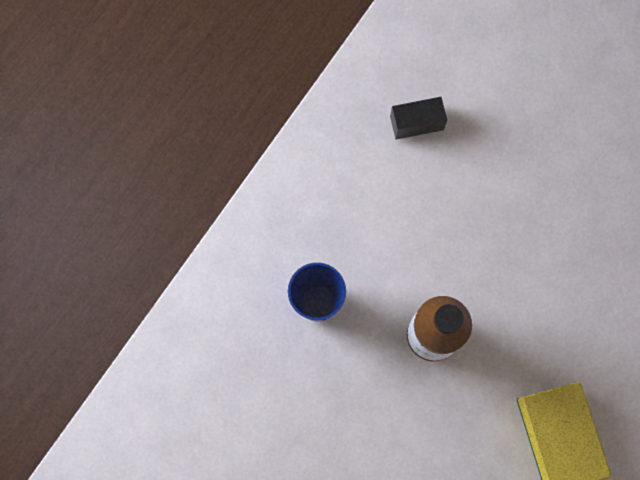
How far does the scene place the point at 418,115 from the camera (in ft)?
3.46

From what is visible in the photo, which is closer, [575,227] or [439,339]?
[439,339]

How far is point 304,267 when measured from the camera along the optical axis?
0.96 metres

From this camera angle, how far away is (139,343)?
102.7cm

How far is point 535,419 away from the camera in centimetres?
96.9

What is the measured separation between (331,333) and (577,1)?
0.56 m

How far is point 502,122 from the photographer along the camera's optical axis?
108.8cm

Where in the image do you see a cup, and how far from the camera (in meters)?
[317, 291], 1.035 meters

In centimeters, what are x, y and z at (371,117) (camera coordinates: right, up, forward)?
(6.7, 16.0, 109.2)

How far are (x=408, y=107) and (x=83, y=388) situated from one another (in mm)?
956

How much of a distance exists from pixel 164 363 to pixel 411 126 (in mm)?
424

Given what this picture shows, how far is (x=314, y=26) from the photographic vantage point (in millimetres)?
1835

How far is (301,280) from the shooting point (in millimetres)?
990

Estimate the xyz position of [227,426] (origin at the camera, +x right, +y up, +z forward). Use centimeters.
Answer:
(-11.1, -22.3, 100.3)

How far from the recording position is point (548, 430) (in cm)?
96.6

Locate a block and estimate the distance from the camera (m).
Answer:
(418, 118), 1.052 m

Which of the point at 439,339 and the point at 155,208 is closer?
the point at 439,339

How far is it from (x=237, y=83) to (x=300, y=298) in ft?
2.94

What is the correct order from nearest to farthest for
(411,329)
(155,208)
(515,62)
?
1. (411,329)
2. (515,62)
3. (155,208)
